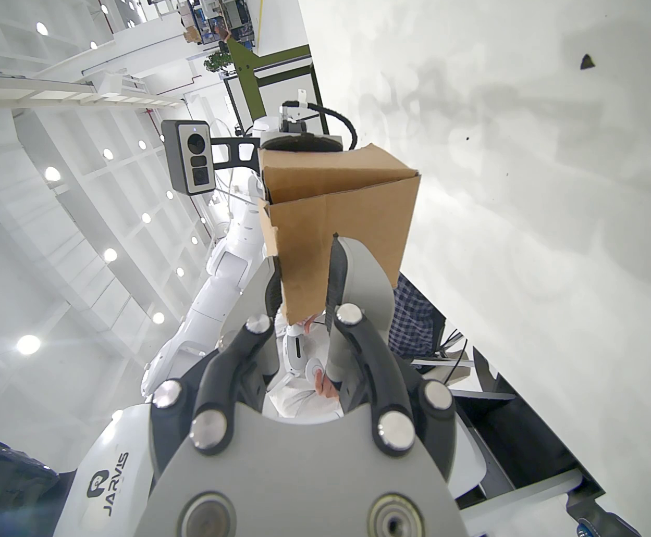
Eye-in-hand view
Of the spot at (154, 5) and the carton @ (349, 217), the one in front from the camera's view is the carton @ (349, 217).
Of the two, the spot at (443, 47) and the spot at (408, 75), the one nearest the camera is the spot at (443, 47).
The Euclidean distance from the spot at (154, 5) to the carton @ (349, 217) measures 675.8 cm.
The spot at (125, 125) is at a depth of 484.9 cm.
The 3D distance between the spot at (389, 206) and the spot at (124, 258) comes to 553.7 cm.
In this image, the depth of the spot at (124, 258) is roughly 425.0 cm.
